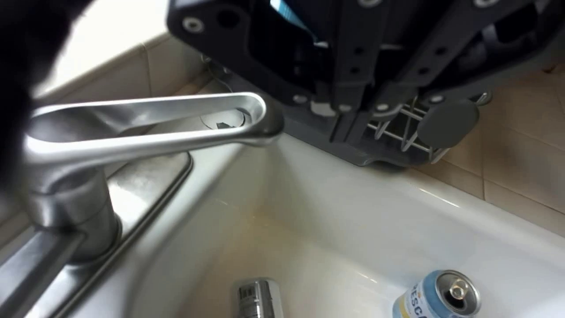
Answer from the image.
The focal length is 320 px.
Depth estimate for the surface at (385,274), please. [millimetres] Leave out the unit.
320
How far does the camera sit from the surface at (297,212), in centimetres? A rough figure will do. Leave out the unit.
33
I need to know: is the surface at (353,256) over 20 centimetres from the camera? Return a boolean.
True
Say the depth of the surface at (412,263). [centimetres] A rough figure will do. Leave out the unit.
33
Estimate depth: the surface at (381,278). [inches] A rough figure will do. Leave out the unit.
13
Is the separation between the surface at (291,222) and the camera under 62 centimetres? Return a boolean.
True
